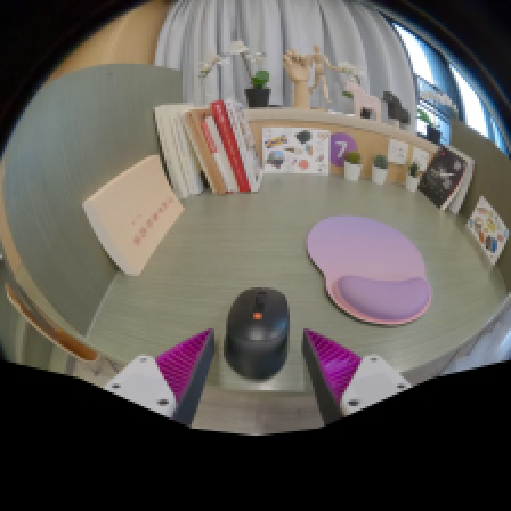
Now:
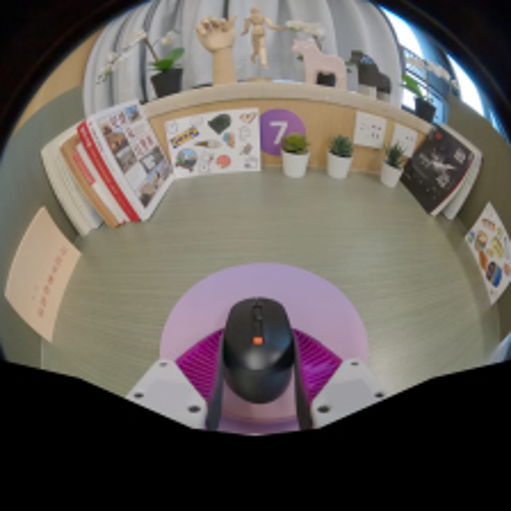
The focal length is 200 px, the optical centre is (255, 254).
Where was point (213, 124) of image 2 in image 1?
[298, 136]
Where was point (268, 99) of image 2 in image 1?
[335, 125]
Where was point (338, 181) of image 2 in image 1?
[379, 186]
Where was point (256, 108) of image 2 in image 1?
[328, 130]
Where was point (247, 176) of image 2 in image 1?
[319, 178]
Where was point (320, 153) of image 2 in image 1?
[367, 166]
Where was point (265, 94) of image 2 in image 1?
[334, 121]
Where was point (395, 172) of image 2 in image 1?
[415, 180]
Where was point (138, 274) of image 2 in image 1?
[266, 218]
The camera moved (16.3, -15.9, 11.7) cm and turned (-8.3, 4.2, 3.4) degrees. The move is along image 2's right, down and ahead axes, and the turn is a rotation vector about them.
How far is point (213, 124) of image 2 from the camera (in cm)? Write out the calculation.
In image 1: (298, 136)
Lens distortion: too large to triangulate
Depth by eye ≈ 35.9 cm
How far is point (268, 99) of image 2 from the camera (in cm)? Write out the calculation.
In image 1: (335, 125)
Lens distortion: too large to triangulate
Depth by eye ≈ 32.4 cm
